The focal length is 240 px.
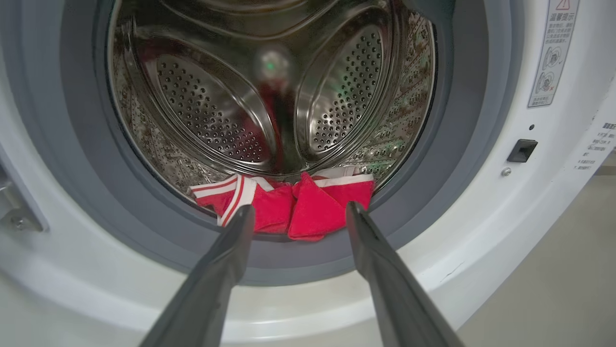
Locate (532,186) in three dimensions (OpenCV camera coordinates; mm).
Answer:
(212, 20, 214)

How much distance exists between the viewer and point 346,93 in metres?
0.477

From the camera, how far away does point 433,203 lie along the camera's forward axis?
21.5 cm

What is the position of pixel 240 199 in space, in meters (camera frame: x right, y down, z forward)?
(-0.071, 0.036, 0.258)

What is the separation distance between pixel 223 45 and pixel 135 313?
0.387 meters

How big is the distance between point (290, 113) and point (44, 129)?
1.279 feet

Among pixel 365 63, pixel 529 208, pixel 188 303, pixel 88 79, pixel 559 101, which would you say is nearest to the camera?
pixel 188 303

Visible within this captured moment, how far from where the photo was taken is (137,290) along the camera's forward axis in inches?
8.18

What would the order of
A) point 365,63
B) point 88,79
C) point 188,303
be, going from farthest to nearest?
point 365,63
point 88,79
point 188,303

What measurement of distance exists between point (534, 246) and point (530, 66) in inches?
8.70

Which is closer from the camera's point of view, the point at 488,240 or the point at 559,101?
the point at 559,101

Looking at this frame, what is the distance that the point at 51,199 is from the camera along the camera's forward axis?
0.147 m

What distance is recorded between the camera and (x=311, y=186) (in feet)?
0.882

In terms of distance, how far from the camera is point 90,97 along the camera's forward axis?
5.84 inches

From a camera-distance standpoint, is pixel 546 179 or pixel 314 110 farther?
pixel 314 110

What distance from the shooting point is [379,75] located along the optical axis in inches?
18.27

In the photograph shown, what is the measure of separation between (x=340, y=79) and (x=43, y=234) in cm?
45.0

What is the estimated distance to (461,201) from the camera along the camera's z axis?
0.729 ft

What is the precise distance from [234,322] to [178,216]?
0.448 feet

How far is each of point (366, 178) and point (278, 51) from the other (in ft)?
0.907

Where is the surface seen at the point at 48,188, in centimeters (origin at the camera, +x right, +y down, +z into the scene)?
(-16.2, 1.4, 14.2)

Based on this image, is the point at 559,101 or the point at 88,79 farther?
the point at 559,101

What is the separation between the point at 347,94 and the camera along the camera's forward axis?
478 millimetres
